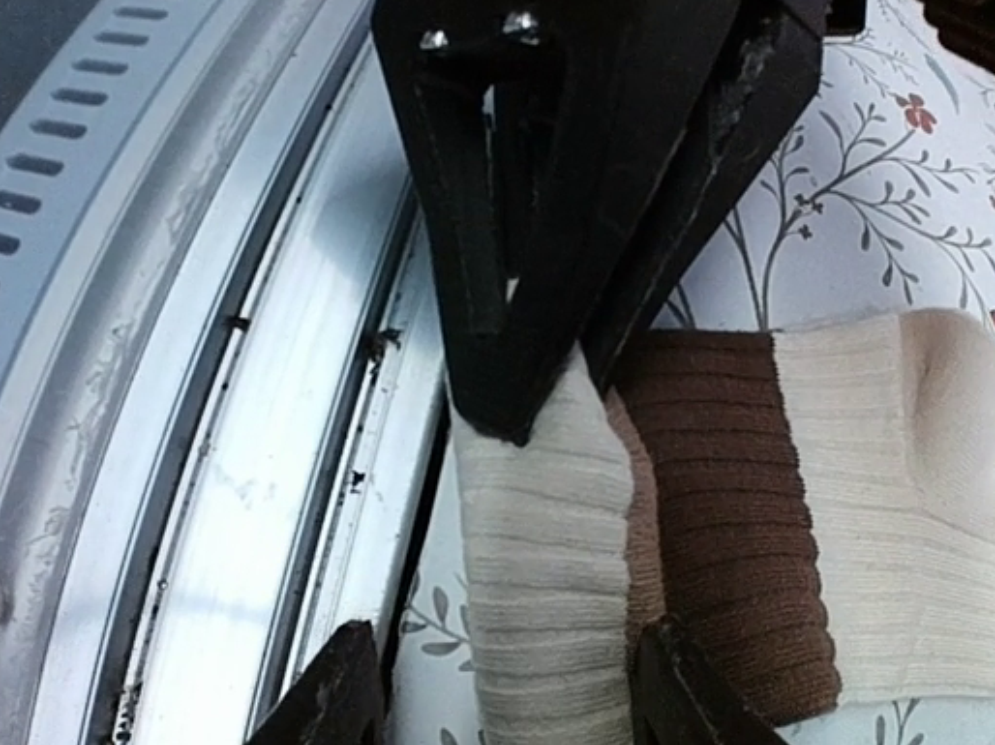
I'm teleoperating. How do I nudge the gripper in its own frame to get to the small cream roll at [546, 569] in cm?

Right by 0.6 cm, up by 1.3 cm, forward by 0.6 cm

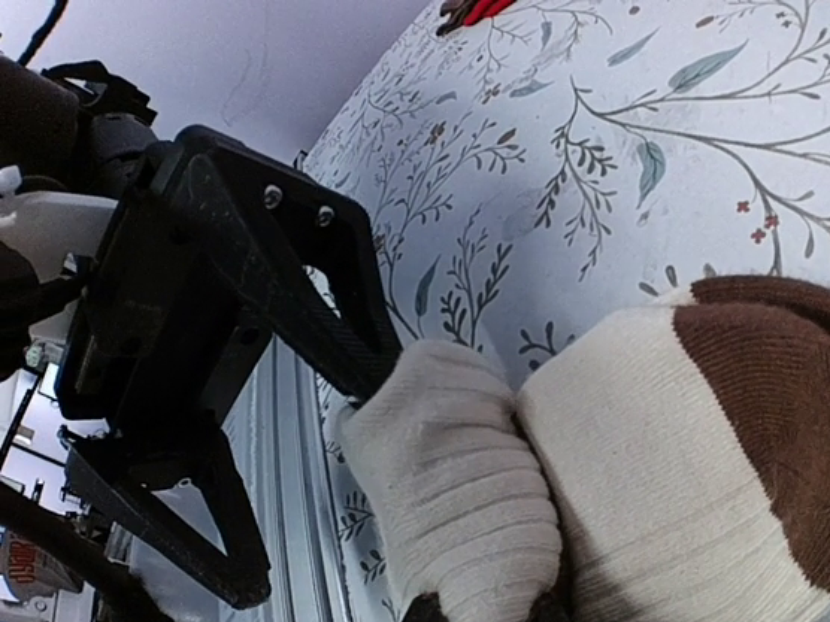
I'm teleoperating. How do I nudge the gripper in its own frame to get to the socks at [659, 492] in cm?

Right by 3.1 cm, up by 2.8 cm, forward by 0.5 cm

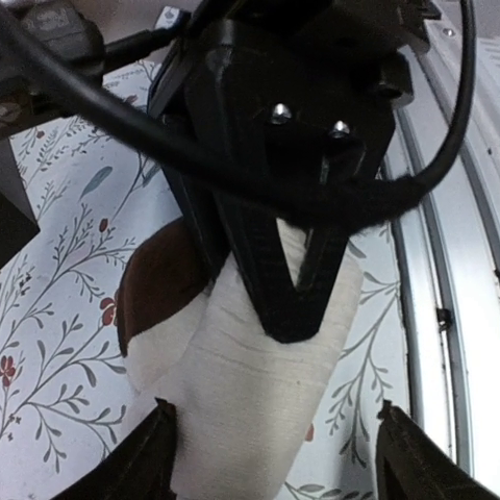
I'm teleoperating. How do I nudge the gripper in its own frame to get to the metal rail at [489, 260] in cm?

Right by 8.9 cm, up by 2.4 cm, forward by 5.5 cm

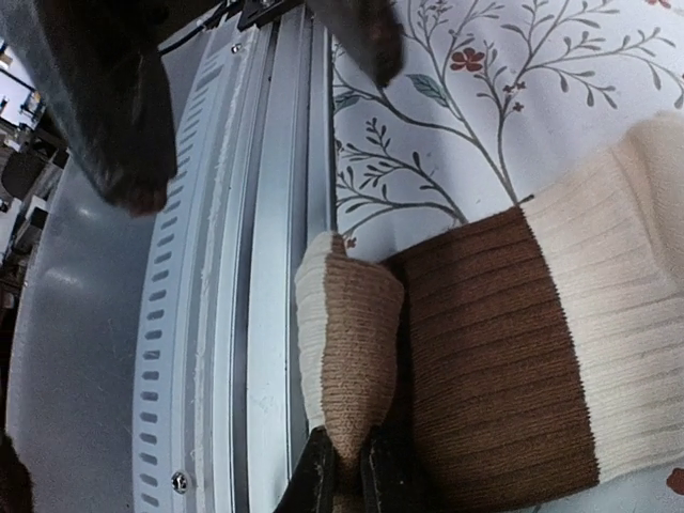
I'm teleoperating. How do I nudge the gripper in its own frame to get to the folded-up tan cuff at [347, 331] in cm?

Left by 0.0 cm, up by 3.2 cm, forward by 1.0 cm

